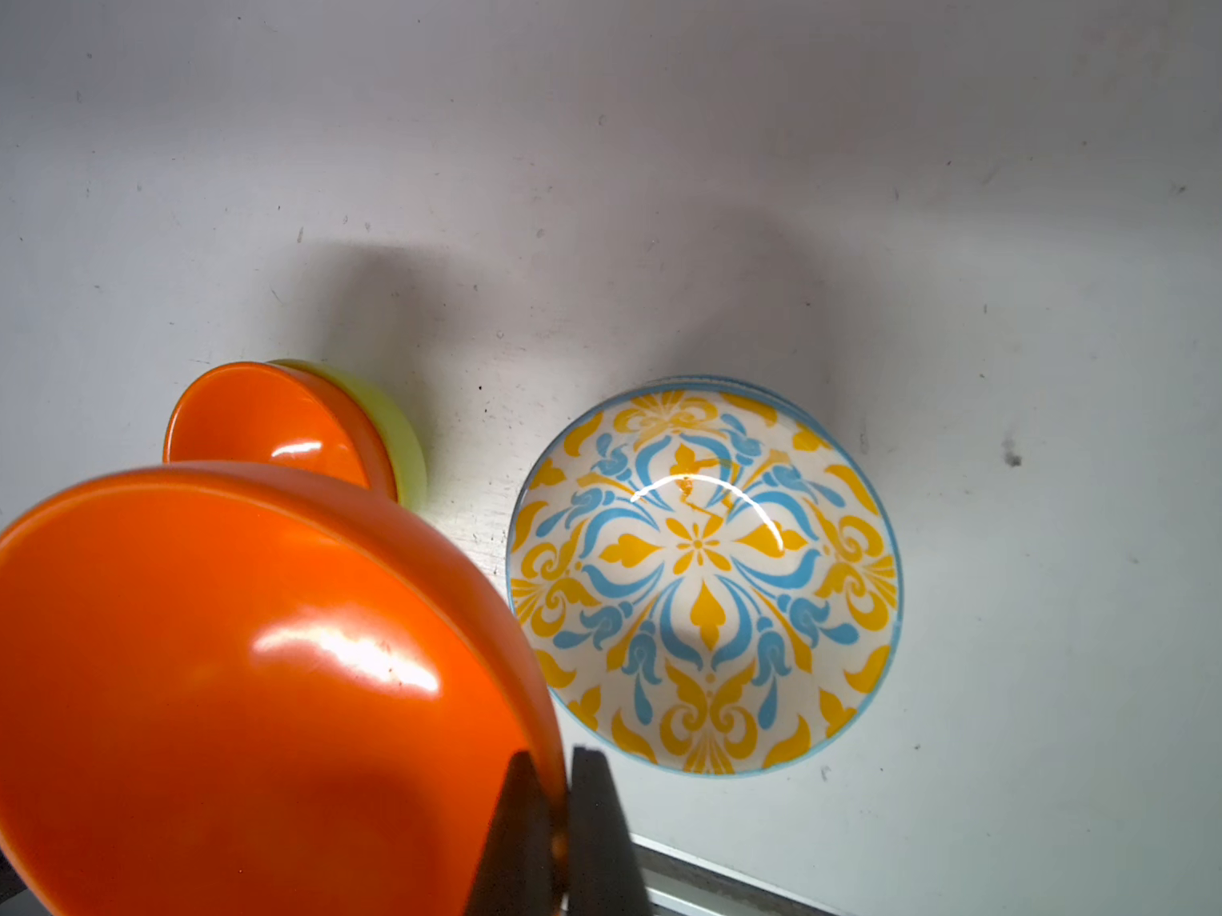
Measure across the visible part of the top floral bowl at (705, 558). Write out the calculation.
Real size ≈ 12.0 cm
Edges: (622, 395), (791, 760)
Apparent size = sqrt((791 - 622)^2 + (760 - 395)^2) = 402 px
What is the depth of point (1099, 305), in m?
0.196
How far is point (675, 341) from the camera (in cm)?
24.3
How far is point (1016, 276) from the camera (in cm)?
20.2
